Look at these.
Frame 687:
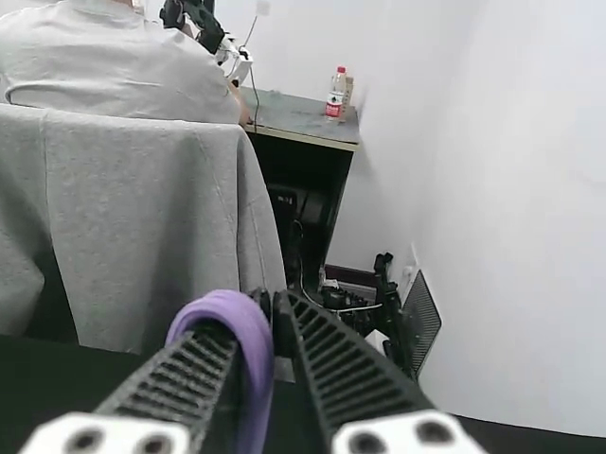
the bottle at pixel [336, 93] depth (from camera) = 68 inches
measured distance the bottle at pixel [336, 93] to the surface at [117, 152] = 50 inches
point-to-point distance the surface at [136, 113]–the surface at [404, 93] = 45 inches
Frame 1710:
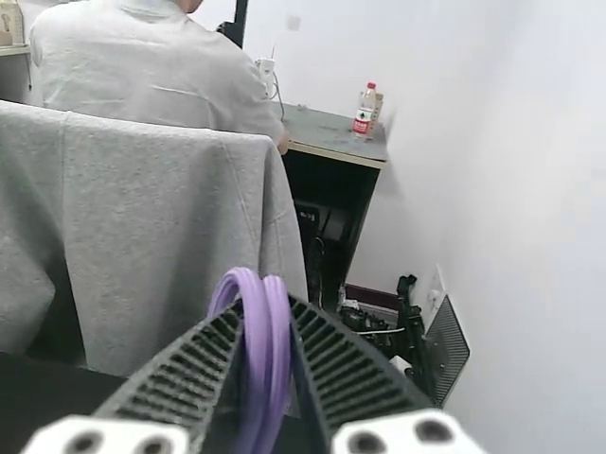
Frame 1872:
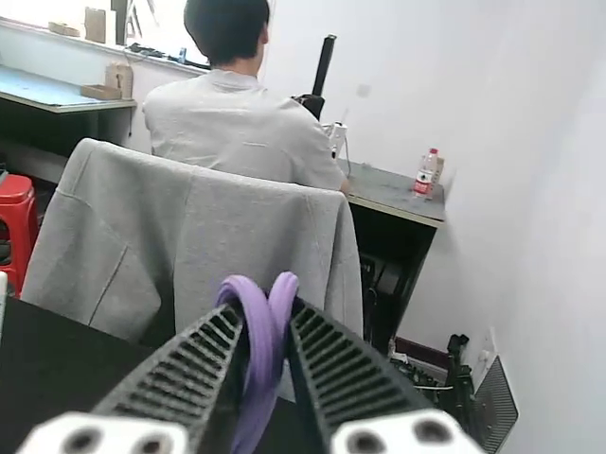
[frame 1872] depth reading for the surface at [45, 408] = 19 inches
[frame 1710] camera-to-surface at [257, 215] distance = 25 inches
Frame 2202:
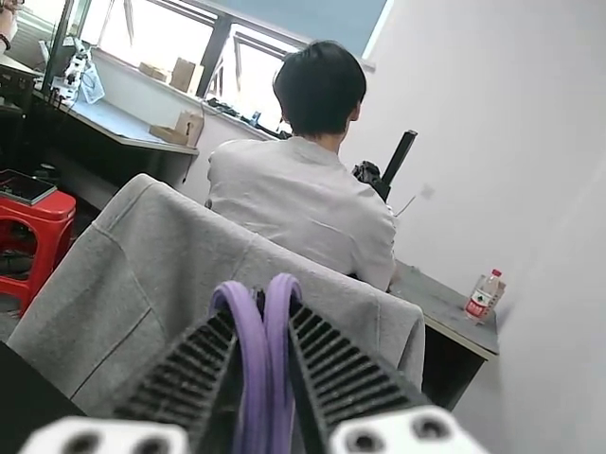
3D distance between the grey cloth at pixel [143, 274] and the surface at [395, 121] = 69 inches
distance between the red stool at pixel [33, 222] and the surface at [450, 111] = 70 inches
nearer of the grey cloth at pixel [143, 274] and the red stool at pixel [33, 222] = the grey cloth
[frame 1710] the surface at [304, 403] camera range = 4 inches
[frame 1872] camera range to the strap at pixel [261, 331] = 4 inches
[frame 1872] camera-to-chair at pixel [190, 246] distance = 28 inches
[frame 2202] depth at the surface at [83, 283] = 23 inches
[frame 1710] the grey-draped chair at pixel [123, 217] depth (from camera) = 22 inches
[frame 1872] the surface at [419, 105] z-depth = 79 inches
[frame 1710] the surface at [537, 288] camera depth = 34 inches
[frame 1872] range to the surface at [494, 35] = 73 inches
